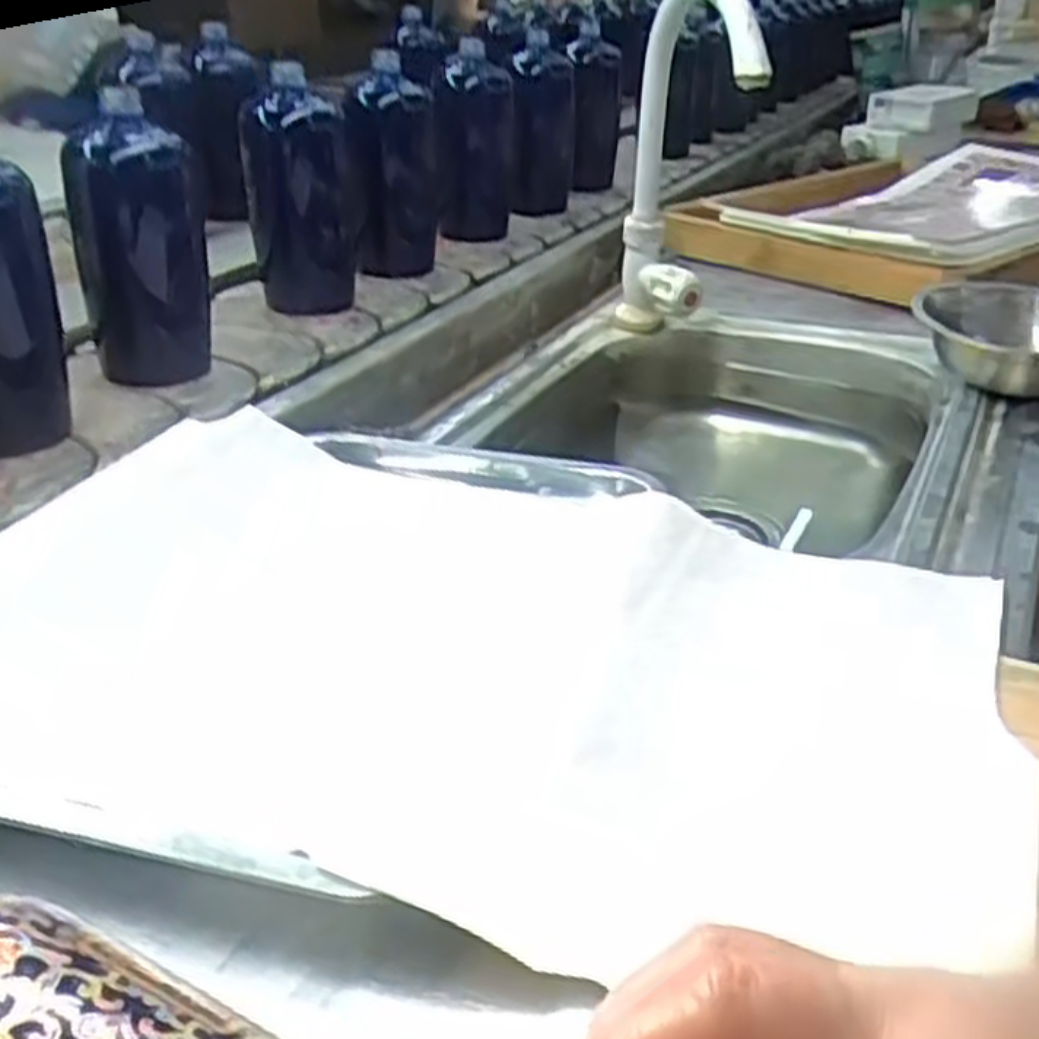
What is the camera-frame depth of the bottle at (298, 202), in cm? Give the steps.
Edge pixels: (287, 60), (312, 315)
Physical size across the view ≈ 22.2 cm
Apparent size = √((312 - 287)² + (315 - 60)²) = 256 px
Focal length ≈ 1120 px
Depth = focal length · physical size / apparent size = 1120 · 22.2 / 256 = 97.1 cm
